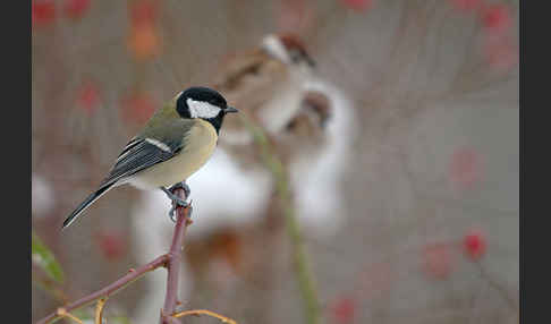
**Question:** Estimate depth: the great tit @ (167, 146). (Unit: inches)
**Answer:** 24.1

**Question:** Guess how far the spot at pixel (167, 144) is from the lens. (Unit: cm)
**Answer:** 61.3

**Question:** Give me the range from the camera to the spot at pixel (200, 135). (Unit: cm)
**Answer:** 60.9

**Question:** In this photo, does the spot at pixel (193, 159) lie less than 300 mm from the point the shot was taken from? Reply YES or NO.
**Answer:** NO

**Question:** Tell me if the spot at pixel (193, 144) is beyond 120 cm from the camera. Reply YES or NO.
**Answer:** NO

